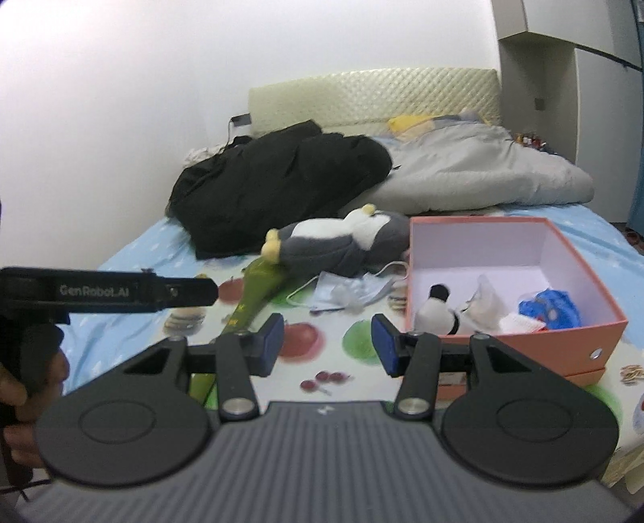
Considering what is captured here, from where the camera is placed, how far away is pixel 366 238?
608mm

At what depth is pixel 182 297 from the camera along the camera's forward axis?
0.544 ft

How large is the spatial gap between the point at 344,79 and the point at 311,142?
134.5cm

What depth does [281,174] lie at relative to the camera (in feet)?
2.651

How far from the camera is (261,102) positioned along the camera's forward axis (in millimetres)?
1996

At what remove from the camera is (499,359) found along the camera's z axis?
7.5 cm

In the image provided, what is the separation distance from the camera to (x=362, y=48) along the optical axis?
175.0cm

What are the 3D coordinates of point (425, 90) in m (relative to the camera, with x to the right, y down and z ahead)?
(0.662, -1.073, 1.741)

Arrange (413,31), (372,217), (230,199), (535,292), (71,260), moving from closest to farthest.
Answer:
(535,292) → (372,217) → (230,199) → (71,260) → (413,31)

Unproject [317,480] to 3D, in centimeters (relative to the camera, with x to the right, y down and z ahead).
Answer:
(-0.1, 3.7, 3.7)

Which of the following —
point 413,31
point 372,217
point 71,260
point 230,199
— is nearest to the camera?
point 372,217

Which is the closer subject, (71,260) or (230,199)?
(230,199)

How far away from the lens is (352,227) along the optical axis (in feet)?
2.071

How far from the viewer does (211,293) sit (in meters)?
0.191

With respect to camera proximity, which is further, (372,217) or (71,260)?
(71,260)

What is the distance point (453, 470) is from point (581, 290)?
0.499 m

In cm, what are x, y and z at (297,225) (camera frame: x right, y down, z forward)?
(-6.8, -5.3, 67.5)

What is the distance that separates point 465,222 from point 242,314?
467 mm

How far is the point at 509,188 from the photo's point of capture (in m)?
0.770

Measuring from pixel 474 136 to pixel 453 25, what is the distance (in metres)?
1.077

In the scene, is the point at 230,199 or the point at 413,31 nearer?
the point at 230,199

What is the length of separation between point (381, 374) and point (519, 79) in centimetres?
222.2

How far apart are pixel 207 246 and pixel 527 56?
232.0 cm
